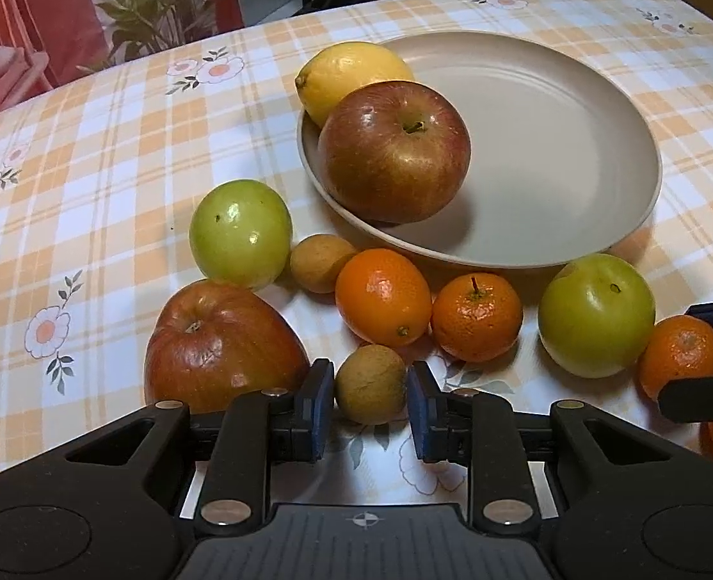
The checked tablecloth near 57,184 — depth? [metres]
0.272 metres
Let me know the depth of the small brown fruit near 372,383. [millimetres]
157 millimetres
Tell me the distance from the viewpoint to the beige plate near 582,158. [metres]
0.242 metres
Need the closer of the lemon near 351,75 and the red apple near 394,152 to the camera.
the red apple
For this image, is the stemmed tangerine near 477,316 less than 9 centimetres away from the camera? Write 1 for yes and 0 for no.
0
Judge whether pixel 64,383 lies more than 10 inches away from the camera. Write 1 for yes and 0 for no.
0
